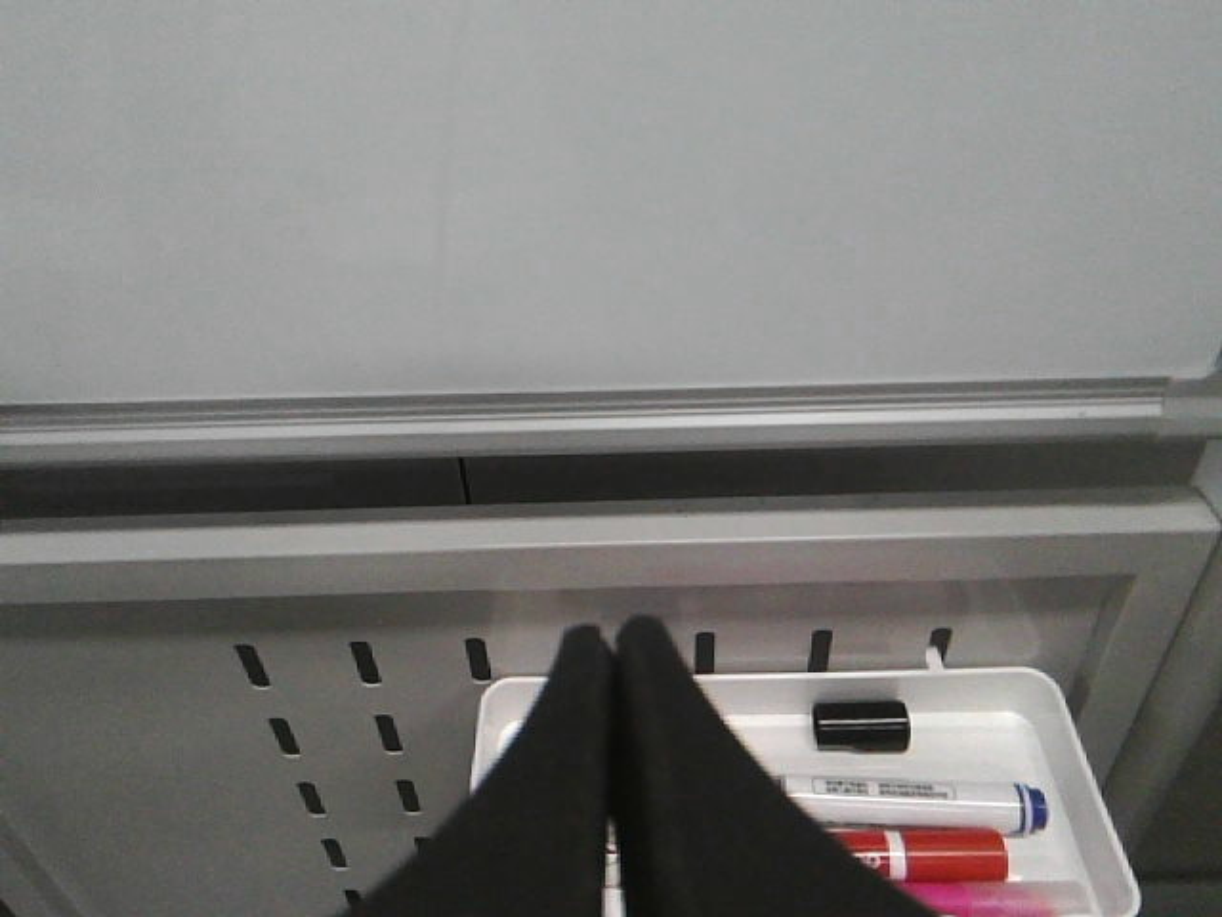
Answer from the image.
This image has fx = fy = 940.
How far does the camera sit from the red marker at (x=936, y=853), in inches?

about 12.5 inches

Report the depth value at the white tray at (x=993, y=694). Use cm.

about 35.8 centimeters

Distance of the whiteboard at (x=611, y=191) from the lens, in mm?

about 268 millimeters

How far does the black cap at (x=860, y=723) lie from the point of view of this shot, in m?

about 0.353 meters

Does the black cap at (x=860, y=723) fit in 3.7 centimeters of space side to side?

yes

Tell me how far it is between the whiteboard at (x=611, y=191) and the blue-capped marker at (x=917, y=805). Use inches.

about 9.1 inches

